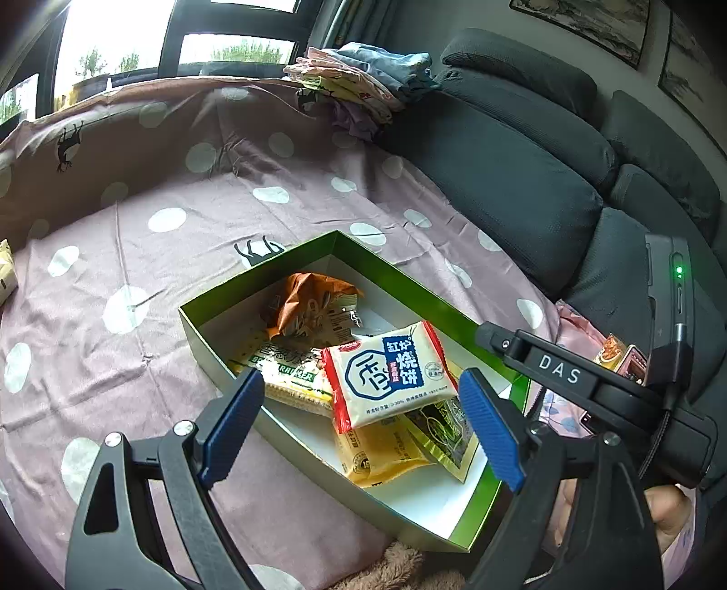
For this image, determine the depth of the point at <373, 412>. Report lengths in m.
About 0.187 metres.
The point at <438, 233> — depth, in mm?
About 613 millimetres.
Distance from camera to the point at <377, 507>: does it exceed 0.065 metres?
Yes.
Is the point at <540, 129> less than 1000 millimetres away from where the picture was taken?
Yes.
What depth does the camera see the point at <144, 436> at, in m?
About 0.164 metres.
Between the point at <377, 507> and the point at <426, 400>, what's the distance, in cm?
About 8.7 centimetres.
